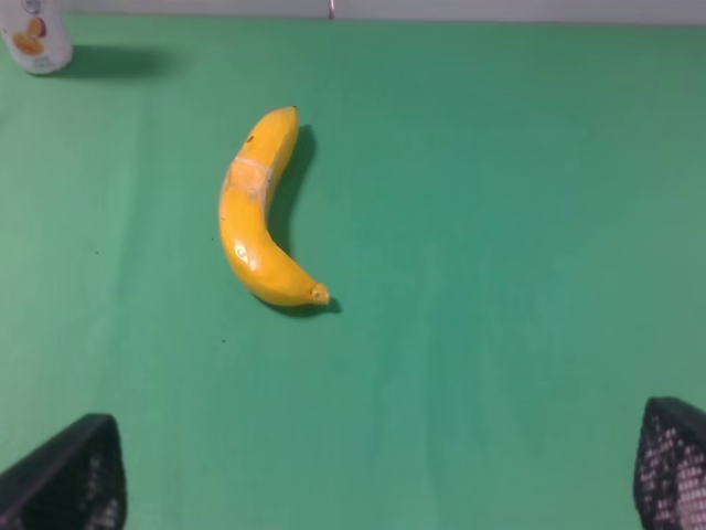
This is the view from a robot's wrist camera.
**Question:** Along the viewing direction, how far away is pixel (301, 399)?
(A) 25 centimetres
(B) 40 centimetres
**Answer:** B

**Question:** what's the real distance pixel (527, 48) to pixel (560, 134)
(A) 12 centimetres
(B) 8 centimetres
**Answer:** A

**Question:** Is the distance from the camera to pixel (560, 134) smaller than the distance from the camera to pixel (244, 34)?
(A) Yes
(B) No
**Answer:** A

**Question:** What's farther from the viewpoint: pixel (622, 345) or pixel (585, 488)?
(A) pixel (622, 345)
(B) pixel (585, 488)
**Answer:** A

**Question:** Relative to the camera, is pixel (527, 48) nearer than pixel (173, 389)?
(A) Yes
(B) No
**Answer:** B

